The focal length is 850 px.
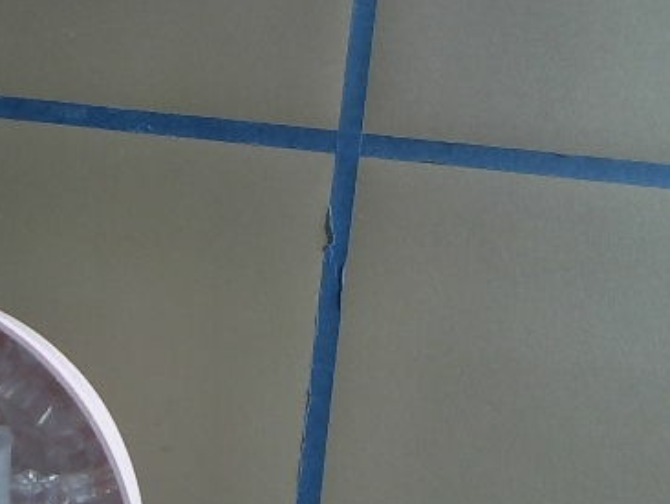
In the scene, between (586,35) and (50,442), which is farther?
(586,35)

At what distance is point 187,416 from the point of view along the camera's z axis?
369 mm

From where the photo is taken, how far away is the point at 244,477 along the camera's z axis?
0.37m

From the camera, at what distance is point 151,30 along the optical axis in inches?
14.36

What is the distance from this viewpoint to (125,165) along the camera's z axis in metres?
0.37

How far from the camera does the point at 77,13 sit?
14.32 inches

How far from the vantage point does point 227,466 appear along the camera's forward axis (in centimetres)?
37.0

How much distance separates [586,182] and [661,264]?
0.152 feet

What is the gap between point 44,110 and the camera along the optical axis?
1.196 feet

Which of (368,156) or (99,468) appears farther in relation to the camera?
(368,156)

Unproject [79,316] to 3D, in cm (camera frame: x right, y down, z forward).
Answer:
(-11.2, 2.8, 36.7)

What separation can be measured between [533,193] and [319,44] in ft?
0.37

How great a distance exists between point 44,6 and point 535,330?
258mm

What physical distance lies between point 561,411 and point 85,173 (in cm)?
22.9

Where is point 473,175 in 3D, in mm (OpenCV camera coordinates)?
(59, -33, 370)

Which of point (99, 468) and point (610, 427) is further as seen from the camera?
point (610, 427)

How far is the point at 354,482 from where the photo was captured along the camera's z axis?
372 mm

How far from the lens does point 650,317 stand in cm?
37.4

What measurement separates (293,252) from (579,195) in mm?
124

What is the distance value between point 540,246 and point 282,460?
0.14m

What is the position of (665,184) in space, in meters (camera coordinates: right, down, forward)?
(0.139, -0.029, 0.372)
